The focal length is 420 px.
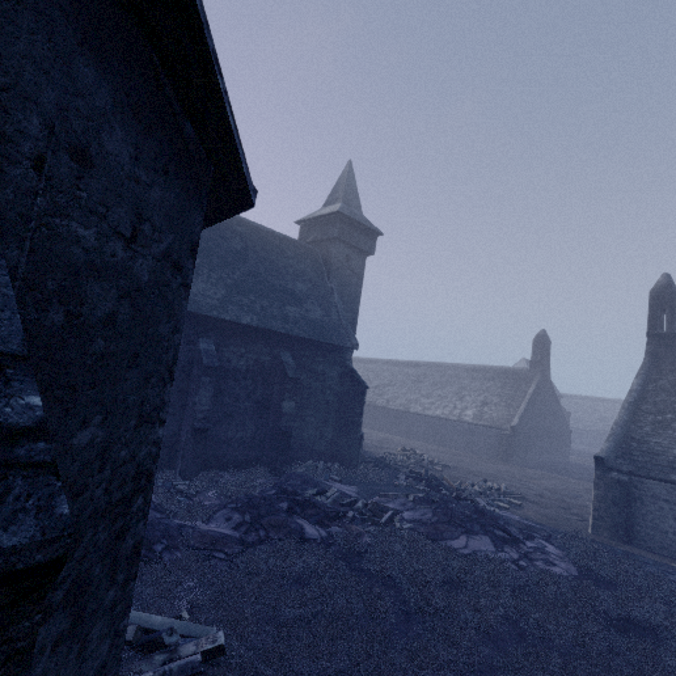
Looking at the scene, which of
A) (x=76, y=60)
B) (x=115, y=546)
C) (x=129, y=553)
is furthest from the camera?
(x=129, y=553)

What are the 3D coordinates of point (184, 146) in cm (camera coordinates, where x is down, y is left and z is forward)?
(-209, 167, 446)

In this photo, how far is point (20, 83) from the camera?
220cm

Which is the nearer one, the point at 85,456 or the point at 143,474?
the point at 85,456

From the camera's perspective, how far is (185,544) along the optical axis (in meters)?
10.4

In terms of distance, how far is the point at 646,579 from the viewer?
42.6ft

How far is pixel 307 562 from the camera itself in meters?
10.6

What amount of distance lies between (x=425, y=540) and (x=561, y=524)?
9.75 meters

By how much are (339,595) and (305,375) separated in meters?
13.7

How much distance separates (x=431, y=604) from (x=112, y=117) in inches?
405

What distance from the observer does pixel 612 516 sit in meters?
17.8

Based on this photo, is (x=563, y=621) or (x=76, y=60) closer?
(x=76, y=60)

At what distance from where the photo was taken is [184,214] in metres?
4.74

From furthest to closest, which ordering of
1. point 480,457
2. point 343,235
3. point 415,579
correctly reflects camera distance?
point 480,457 → point 343,235 → point 415,579

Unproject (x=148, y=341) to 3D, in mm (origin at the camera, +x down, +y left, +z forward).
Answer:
(25, 1965, 4305)

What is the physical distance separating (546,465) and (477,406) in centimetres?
786

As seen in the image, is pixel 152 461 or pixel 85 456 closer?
pixel 85 456

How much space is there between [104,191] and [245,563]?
31.4 feet

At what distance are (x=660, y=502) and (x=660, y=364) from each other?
26.7 feet

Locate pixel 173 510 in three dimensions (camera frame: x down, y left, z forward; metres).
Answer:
(5.31, 5.11, 13.05)

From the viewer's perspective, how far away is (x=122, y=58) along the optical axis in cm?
309

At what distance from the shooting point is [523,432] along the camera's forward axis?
3867 centimetres

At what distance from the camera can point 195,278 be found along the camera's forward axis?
19.0 metres
